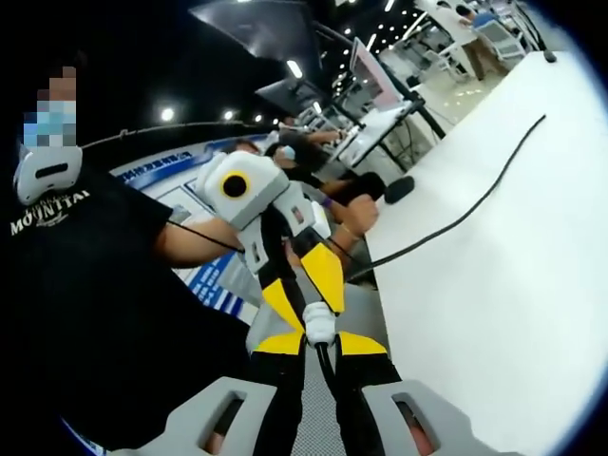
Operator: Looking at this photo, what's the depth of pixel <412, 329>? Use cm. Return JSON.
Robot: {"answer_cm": 22.9}
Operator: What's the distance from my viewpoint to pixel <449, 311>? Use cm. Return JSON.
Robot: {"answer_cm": 19.8}
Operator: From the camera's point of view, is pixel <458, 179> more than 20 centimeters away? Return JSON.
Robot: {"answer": true}
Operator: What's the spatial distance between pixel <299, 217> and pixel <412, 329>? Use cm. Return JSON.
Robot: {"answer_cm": 21.4}
